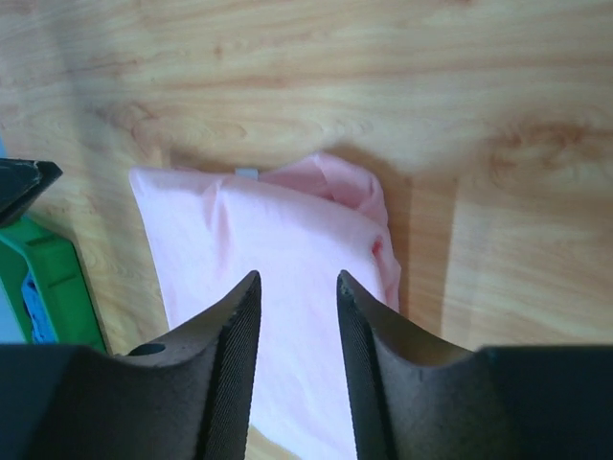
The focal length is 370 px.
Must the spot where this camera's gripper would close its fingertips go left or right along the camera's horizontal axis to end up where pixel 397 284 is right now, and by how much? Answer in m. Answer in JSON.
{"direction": "right", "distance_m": 0.053}

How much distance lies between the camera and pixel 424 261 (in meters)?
0.194

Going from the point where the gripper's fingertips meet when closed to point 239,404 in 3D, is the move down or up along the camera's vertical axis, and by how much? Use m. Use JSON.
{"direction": "down", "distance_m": 0.026}

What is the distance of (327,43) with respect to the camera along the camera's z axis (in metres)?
0.186

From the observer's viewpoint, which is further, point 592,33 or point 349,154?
point 349,154

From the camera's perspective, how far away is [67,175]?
470 millimetres

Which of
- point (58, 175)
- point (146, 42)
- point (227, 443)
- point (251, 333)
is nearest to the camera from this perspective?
point (227, 443)

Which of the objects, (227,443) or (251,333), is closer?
(227,443)

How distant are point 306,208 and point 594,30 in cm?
13.4

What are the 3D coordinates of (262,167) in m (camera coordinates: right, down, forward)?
(-0.026, -0.040, 0.244)

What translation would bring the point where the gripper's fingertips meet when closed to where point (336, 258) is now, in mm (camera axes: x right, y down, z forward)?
(19, -5, 41)

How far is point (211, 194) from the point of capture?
0.241 meters

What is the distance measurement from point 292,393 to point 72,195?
0.402 metres

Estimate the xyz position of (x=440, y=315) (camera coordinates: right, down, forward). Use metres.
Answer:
(0.074, 0.047, 0.199)

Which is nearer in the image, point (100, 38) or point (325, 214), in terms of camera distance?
point (325, 214)

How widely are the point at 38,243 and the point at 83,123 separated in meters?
0.236

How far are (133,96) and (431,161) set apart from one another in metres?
0.259

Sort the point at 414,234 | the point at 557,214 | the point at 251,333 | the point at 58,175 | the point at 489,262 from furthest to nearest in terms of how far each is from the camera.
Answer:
the point at 58,175, the point at 414,234, the point at 489,262, the point at 557,214, the point at 251,333

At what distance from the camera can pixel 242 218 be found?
8.93 inches

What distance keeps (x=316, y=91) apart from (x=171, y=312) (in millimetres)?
232

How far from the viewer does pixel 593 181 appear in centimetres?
13.8

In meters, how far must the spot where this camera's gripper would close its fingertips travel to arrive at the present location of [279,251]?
0.069

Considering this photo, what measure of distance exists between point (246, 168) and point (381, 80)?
0.372ft

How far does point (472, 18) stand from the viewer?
144 mm

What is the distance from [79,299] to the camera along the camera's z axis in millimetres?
561

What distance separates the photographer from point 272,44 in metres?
0.207

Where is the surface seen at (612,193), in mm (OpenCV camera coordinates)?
(115, -13, 135)
